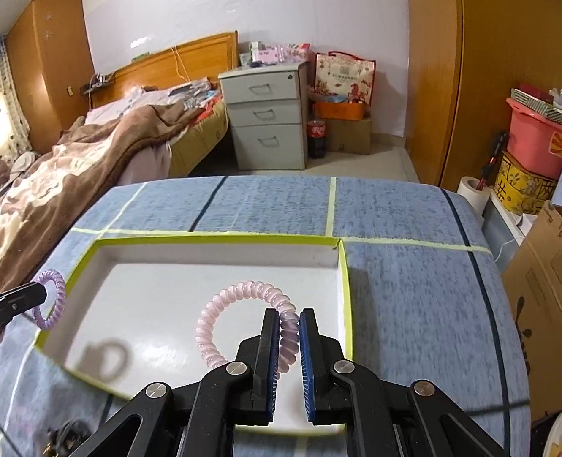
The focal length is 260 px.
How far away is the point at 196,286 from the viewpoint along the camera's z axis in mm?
226

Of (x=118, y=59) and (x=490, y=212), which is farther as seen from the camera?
(x=118, y=59)

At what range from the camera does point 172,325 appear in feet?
0.642

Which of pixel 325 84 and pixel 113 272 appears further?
pixel 325 84

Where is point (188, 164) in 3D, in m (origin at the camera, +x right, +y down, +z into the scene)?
(-0.391, -0.280, 1.041)

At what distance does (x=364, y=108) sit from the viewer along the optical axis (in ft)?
4.434

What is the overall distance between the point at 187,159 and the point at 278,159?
528 millimetres

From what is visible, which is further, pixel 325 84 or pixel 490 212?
pixel 325 84

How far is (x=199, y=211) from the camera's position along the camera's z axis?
1.042 feet

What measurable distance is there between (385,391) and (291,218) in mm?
231

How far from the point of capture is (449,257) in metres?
0.220

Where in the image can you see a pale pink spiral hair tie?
(237,301)

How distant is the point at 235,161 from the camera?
150.4cm

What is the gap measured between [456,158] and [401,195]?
2.455ft

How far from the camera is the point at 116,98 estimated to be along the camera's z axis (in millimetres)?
1651

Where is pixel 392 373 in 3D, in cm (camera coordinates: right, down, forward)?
(7.8, 9.9, 14.8)

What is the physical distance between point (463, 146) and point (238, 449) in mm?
1046

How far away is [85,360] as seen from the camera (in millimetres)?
167
